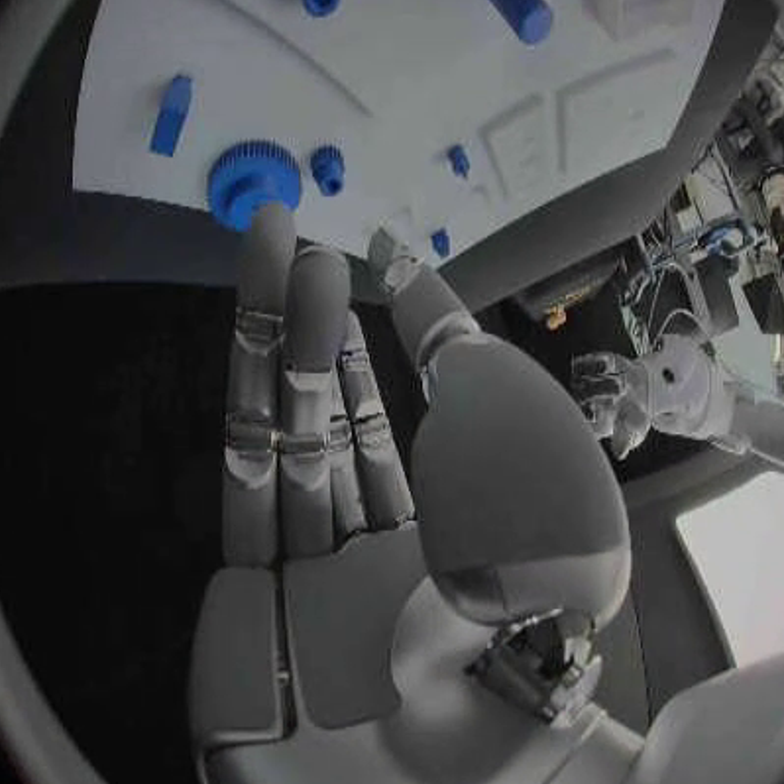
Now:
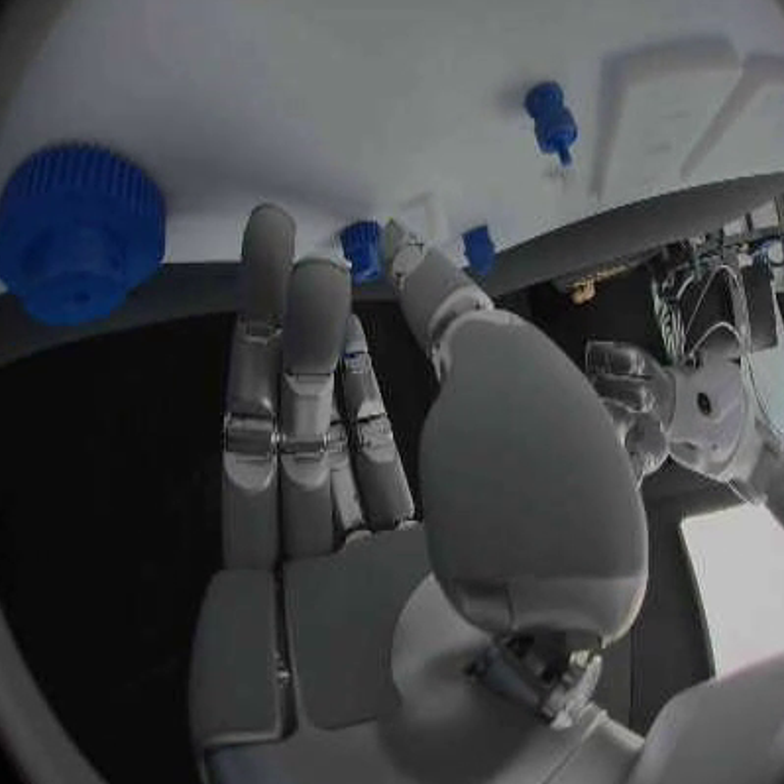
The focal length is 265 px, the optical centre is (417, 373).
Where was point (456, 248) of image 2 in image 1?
[427, 246]
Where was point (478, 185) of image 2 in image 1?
[435, 199]
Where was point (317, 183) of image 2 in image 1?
[358, 194]
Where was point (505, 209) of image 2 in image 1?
[455, 215]
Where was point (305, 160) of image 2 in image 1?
[356, 181]
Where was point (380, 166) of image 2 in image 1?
[387, 187]
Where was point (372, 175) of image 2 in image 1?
[383, 192]
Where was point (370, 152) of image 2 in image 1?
[383, 180]
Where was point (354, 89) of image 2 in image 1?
[381, 153]
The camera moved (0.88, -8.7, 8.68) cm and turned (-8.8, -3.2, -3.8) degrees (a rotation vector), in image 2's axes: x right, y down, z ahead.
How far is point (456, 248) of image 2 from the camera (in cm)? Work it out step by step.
Same point in image 1: (427, 246)
Lens distortion: too large to triangulate
Estimated depth ~ 20.3 cm
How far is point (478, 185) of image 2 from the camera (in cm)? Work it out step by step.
Same point in image 1: (435, 199)
Lens distortion: too large to triangulate
Estimated depth ~ 11.7 cm
